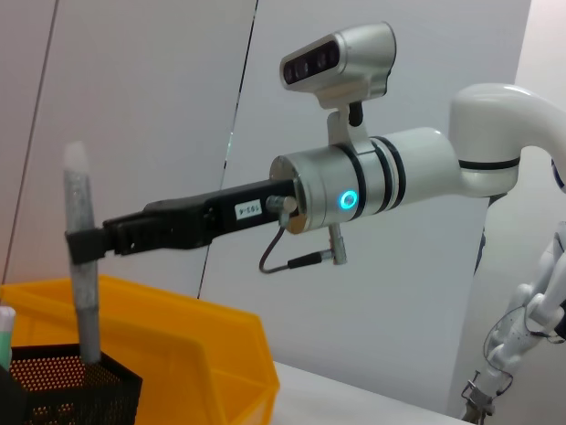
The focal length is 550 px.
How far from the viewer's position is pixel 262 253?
34.22 inches

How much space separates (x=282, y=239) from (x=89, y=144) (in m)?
0.37

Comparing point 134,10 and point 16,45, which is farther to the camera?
point 134,10

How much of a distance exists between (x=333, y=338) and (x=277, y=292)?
0.11 m

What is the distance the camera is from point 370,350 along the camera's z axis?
833 mm

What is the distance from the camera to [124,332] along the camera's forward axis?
42.0 cm

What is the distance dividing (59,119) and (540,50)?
2.31 meters

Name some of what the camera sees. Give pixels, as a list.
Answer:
- white sticker (252, 211)
- grey stick (79, 270)

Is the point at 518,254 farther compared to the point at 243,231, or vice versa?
the point at 518,254

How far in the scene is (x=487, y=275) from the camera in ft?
7.83

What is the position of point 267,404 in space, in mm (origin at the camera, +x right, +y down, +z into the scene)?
(-14, 172, 500)

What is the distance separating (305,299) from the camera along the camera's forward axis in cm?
85.3

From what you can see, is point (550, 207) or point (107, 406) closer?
point (107, 406)

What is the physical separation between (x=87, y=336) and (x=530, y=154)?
2325mm

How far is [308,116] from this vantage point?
33.61 inches

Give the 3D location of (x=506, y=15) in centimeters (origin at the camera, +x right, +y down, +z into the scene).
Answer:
(31.7, -27.9, 80.2)

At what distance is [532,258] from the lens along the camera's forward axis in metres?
2.34

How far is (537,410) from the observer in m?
2.21
